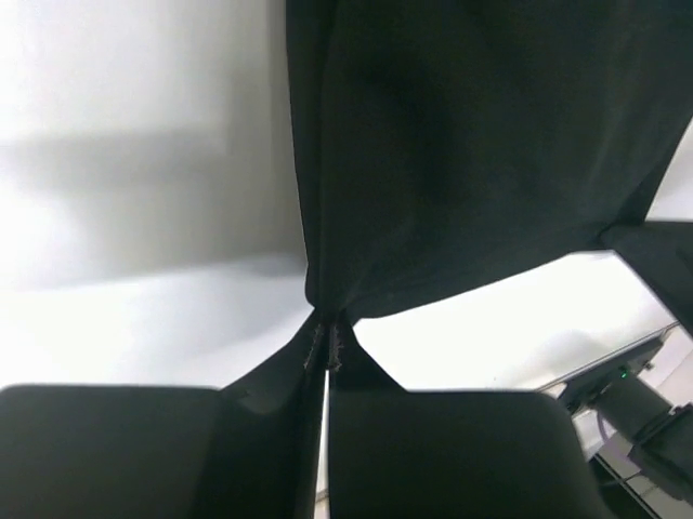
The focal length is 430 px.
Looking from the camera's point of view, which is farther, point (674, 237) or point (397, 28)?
point (674, 237)

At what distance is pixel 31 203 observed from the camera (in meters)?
0.112

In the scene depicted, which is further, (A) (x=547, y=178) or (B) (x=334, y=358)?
(A) (x=547, y=178)

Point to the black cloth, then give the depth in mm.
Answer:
(466, 142), 162 mm

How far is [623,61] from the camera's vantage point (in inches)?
7.17

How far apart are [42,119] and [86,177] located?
0.057 ft

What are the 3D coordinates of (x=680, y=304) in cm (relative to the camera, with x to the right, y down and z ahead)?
(17.7, 2.2, 22.3)

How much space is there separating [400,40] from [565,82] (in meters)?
0.084

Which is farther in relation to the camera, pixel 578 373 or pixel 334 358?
pixel 578 373

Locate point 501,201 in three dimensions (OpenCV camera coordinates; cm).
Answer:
(7.0, -2.8, 19.1)

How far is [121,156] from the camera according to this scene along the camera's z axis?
0.116m

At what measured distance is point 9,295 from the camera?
0.124 metres

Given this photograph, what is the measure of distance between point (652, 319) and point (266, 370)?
528mm

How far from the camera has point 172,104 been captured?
114 mm

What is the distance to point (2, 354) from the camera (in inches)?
5.25

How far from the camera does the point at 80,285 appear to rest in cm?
13.2

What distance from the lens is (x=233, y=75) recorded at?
0.117 m
